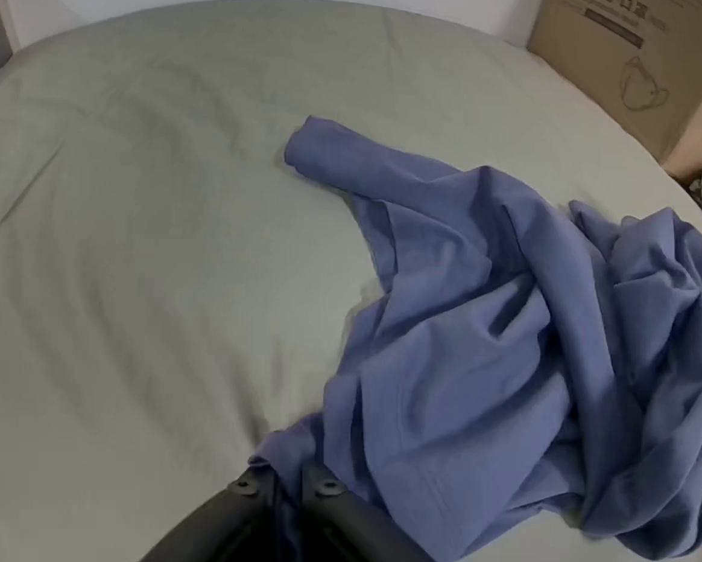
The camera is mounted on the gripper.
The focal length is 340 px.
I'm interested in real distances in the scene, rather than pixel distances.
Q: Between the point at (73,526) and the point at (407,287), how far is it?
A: Straight line: 17.9cm.
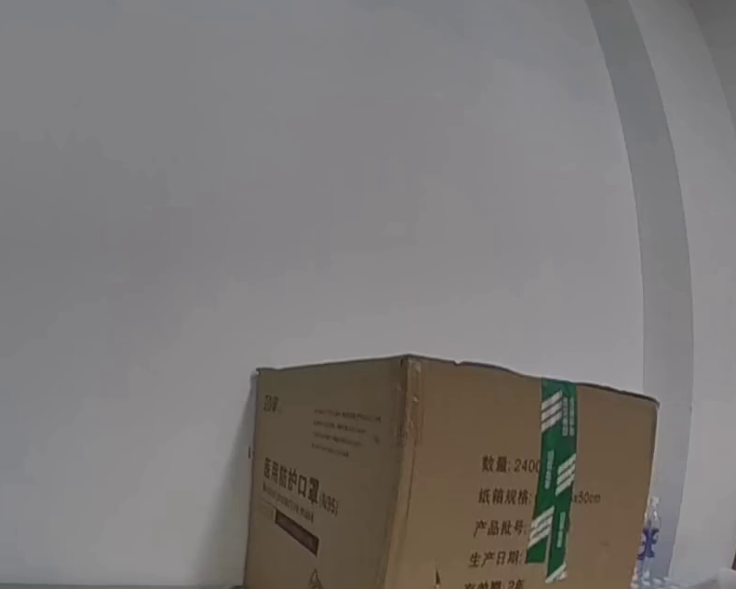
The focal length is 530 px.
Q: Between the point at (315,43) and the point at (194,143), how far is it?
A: Straight line: 47.6cm.
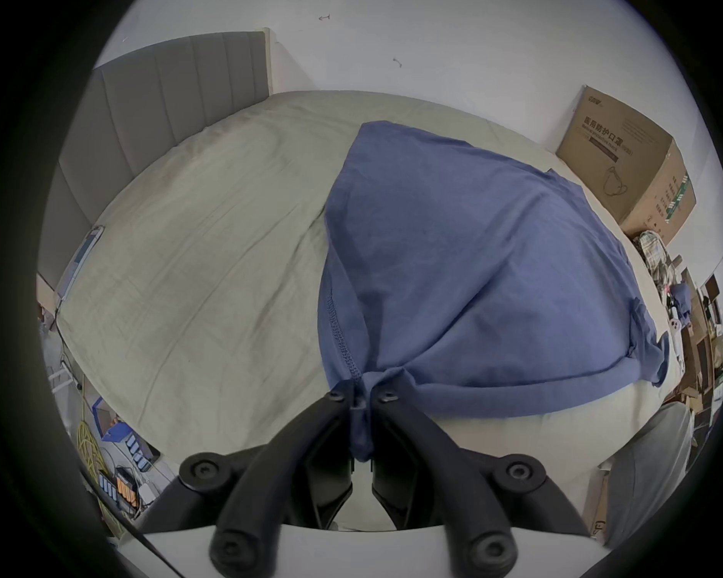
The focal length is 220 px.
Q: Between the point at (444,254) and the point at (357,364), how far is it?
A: Straight line: 13.3cm.
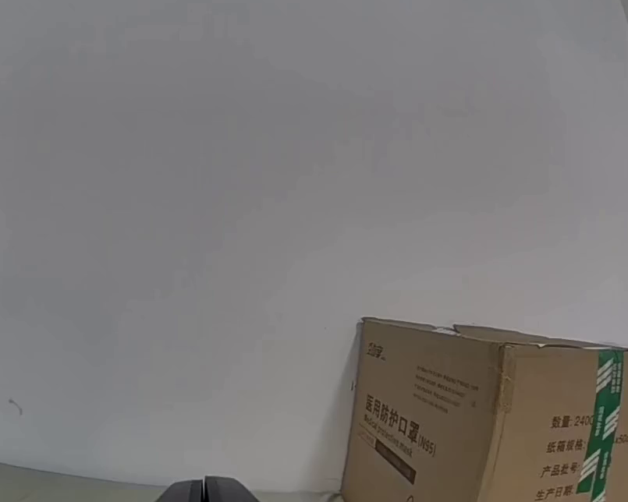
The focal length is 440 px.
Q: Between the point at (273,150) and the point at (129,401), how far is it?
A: Straight line: 77.5cm.
